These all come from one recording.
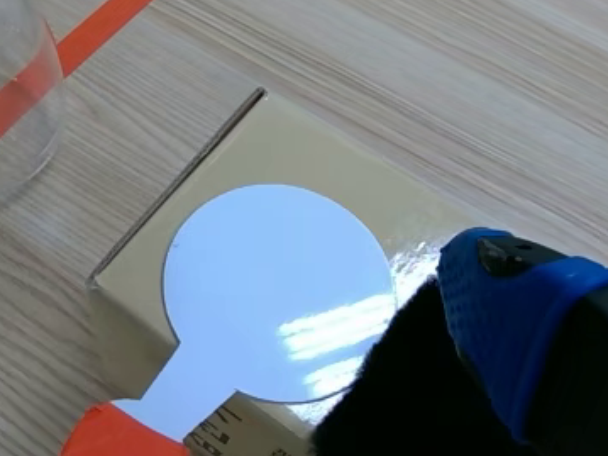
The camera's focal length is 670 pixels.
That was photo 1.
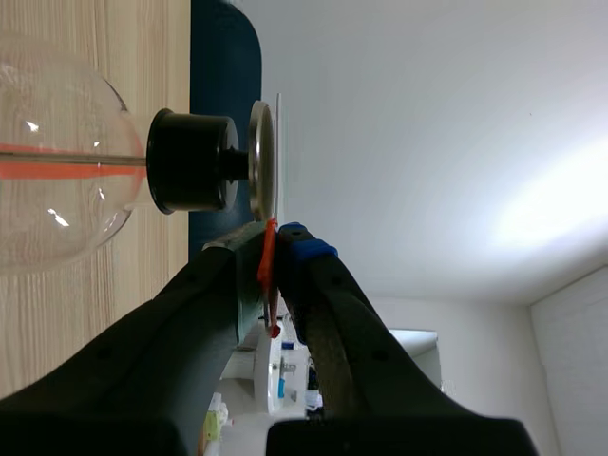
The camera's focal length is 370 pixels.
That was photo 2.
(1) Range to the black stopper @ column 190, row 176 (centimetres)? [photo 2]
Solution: In camera coordinates, the black stopper @ column 190, row 176 has a depth of 12.8 cm.
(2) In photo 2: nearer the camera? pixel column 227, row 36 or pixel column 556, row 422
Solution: When pixel column 227, row 36 and pixel column 556, row 422 are compared by distance to the camera, the closer is pixel column 227, row 36.
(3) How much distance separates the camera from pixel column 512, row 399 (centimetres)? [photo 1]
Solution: The distance from the camera to pixel column 512, row 399 is 10.1 cm.
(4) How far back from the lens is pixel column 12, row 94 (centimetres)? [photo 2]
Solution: In camera coordinates, pixel column 12, row 94 has a depth of 11.7 cm.
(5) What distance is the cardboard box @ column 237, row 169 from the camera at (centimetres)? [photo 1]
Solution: The range from the camera to the cardboard box @ column 237, row 169 is 21.8 cm.
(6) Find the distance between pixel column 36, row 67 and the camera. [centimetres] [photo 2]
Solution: The distance from the camera to pixel column 36, row 67 is 12.2 cm.
